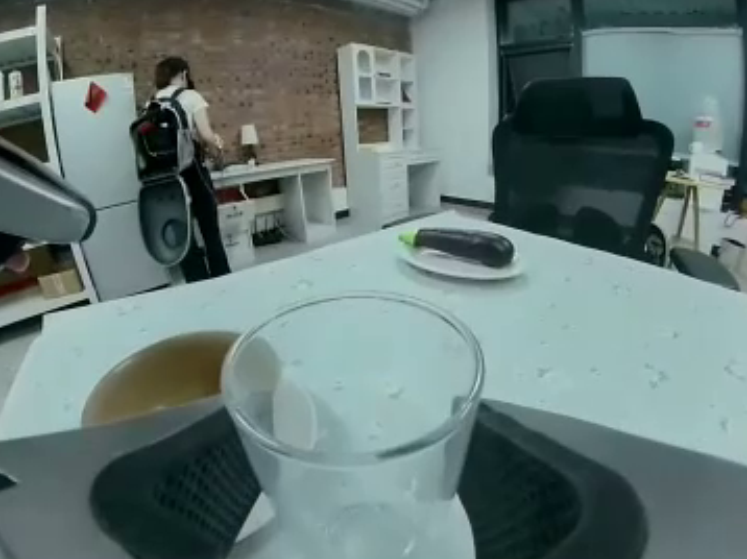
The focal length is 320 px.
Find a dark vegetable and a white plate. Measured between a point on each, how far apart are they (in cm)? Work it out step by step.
Dark vegetable: at (480, 247), depth ≈ 39.9 cm
White plate: at (430, 261), depth ≈ 41.9 cm
Gap in the image plane ≈ 6.6 cm
Depth gap = 41.9 − 39.9 = 2.0 cm
Straight-line distance = √(gap in the image plane² + depth gap²) = √(6.6² + 2.0²) = 6.9 cm
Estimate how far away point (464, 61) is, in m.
3.294
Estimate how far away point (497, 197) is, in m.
0.930
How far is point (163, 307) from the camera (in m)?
0.346
